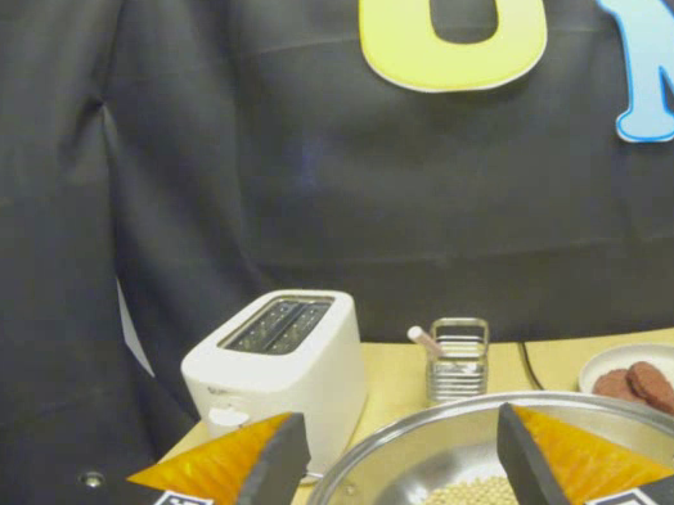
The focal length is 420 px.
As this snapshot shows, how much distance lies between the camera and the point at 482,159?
611mm

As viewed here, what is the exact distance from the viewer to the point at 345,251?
2.339 ft

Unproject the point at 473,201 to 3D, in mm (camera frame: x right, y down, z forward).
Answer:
(221, -93, 633)

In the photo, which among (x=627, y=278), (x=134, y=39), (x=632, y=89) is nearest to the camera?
(x=632, y=89)

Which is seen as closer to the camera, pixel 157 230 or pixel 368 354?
pixel 368 354

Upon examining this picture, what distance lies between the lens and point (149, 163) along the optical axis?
2.519 ft

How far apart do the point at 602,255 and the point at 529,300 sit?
15.9cm

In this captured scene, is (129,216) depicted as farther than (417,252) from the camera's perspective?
Yes

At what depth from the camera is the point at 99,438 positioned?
65.6 cm

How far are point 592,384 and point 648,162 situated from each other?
429 millimetres

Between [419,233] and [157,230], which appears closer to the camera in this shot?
[419,233]

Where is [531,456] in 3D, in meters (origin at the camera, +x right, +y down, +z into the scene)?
(0.054, 0.071, 0.098)

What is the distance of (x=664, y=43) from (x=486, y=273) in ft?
1.912

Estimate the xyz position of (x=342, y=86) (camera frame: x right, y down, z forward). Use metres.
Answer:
(0.002, -0.311, 0.634)

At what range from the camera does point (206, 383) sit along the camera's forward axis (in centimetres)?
34.8

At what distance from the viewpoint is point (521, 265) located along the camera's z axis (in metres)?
0.642

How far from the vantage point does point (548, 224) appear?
611 mm

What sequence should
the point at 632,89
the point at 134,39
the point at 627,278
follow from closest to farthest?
the point at 632,89 → the point at 627,278 → the point at 134,39

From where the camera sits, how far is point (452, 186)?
2.085ft

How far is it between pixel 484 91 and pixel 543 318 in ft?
1.504

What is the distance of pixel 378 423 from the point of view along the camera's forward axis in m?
0.494

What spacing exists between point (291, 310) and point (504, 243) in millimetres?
375

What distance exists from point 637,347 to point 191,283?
0.812 m
